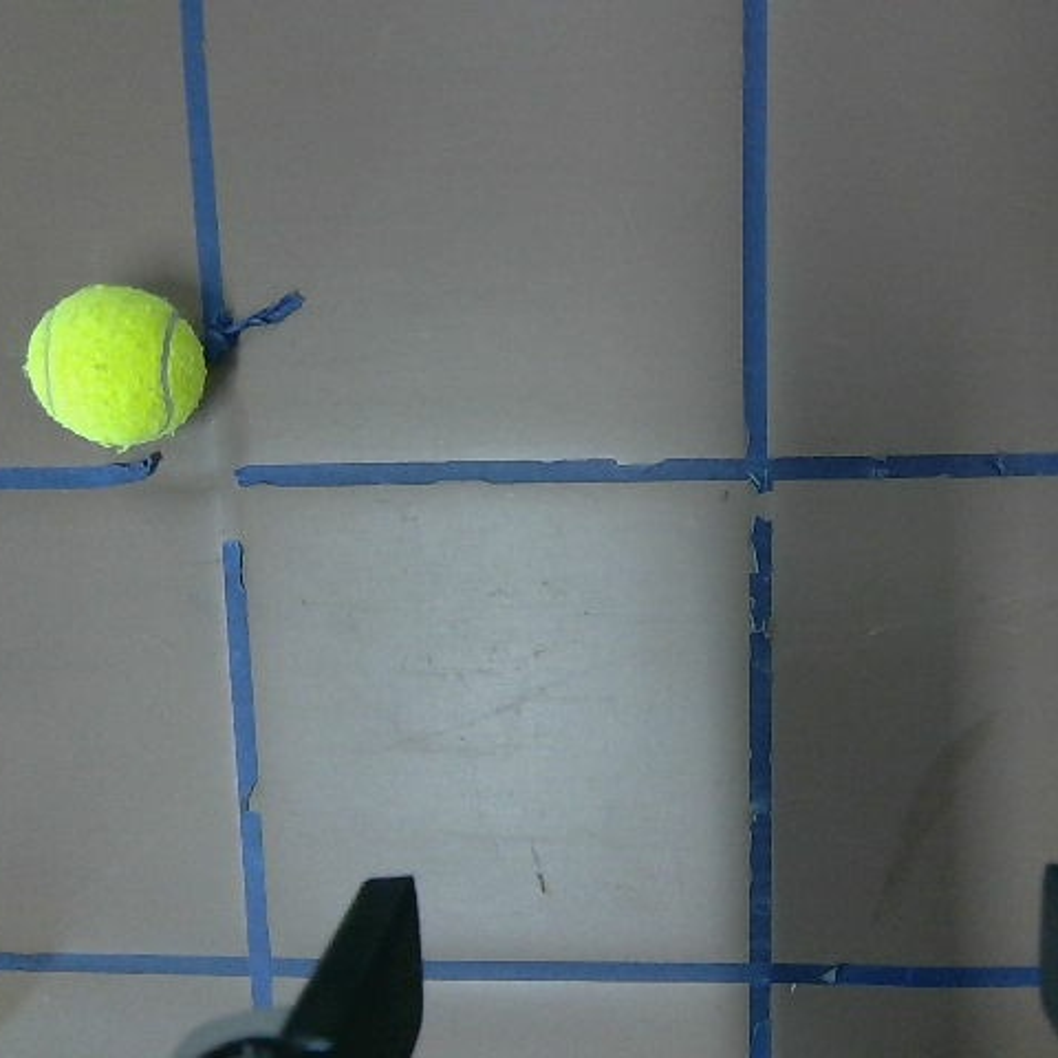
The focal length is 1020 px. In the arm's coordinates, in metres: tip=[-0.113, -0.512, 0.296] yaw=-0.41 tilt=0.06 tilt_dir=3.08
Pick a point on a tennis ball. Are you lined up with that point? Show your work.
Tennis ball: at (115, 364)
Where the gripper would land: (706, 576)
Error right in the picture ≈ -0.232 m
Error up in the picture ≈ 0.095 m
Picture right, in the arm's axes = (cos(yaw), sin(yaw)) = (cos(-0.41), sin(-0.41)) = (0.917, -0.399)
Picture up, in the arm's axes = (-sin(yaw), cos(yaw)) = (0.399, 0.917)
Move = error right × picture right + error up × picture up = -0.232 × (0.917, -0.399) + 0.095 × (0.399, 0.917) = (-0.175, 0.180) m
New position = tip + move = (-0.113, -0.512) + (-0.175, 0.180) = (-0.288, -0.332) m
Distance to move = √((-0.175)² + 0.180²) = 0.251 m
Lined up (within 0.02 m)? 0.251 ≥ 0.02, so no
